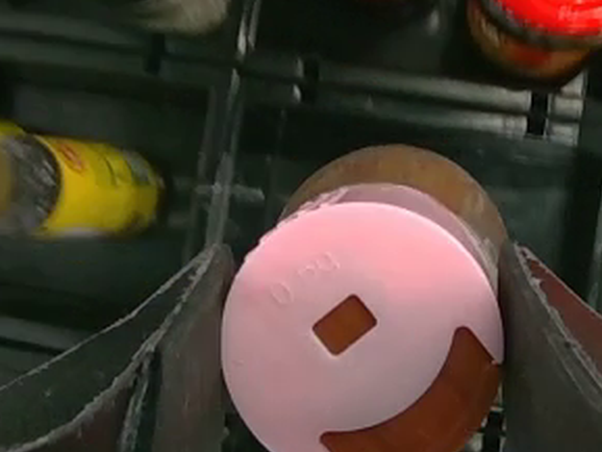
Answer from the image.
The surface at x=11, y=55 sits 33.4 centimeters from the camera.
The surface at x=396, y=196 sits 13.4 centimeters from the camera.
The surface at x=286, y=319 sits 13.3 centimeters from the camera.
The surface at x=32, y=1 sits 41.1 centimeters from the camera.
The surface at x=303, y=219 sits 13.1 centimeters from the camera.
